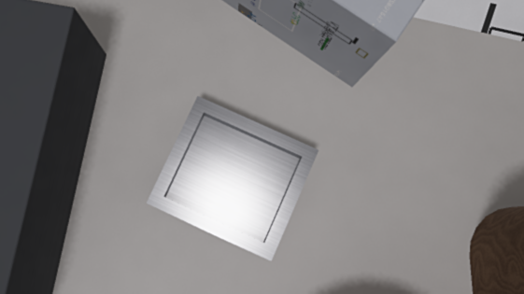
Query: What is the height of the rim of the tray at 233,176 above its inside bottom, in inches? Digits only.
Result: 0.4
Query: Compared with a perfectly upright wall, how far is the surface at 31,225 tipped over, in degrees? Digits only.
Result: 0
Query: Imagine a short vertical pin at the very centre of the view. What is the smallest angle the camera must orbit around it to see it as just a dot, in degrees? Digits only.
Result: 9
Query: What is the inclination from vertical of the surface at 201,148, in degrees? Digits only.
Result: 90
